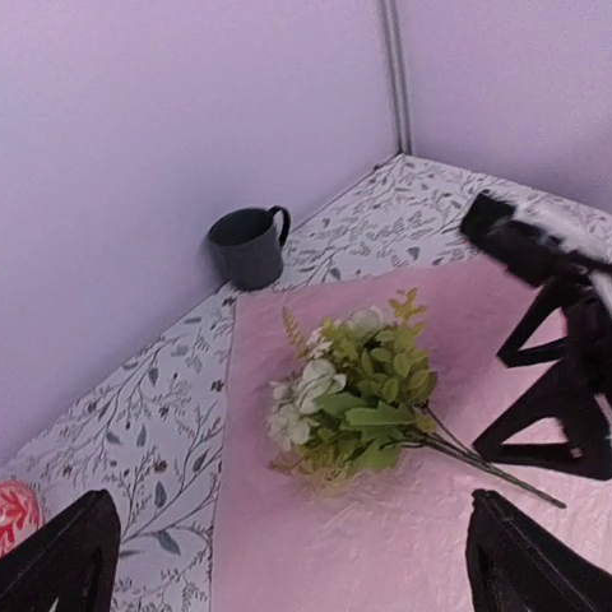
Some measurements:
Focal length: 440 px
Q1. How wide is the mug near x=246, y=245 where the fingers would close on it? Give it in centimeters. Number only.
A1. 9.4

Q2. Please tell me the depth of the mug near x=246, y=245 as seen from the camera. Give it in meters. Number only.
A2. 0.555

